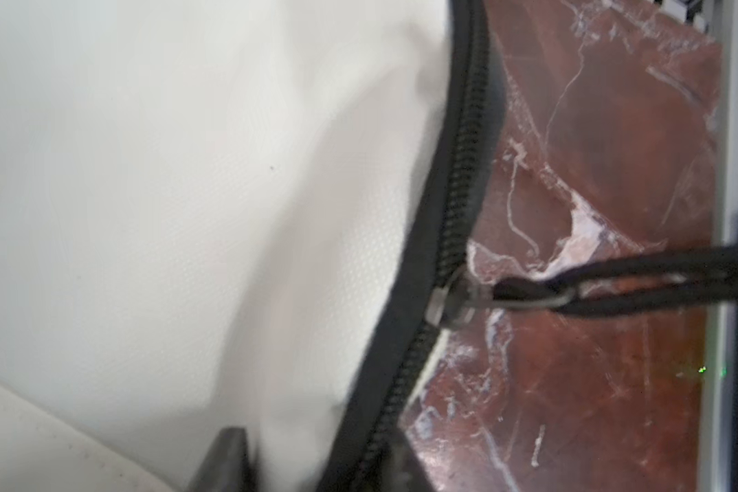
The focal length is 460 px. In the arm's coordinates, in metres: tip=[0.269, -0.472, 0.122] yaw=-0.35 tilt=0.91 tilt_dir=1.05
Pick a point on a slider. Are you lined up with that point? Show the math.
Slider: pixel (451, 304)
Where the gripper would land if lowered vertically: (312, 450)
Gap right in the picture ≈ 0.018 m
Gap up in the picture ≈ 0.023 m
Picture right, in the arm's axes = (cos(yaw), sin(yaw)) = (cos(-0.35), sin(-0.35)) = (0.939, -0.343)
Picture up, in the arm's axes = (-sin(yaw), cos(yaw)) = (0.343, 0.939)
Move = gap right × picture right + gap up × picture up = 0.018 × (0.939, -0.343) + 0.023 × (0.343, 0.939) = (0.025, 0.015) m
Goal = tip + move = (0.269, -0.472) + (0.025, 0.015) = (0.294, -0.457) m
Length of the move = √(0.025² + 0.015²) = 0.029 m
Lined up (within 0.02 m)? 0.029 ≥ 0.02, so no
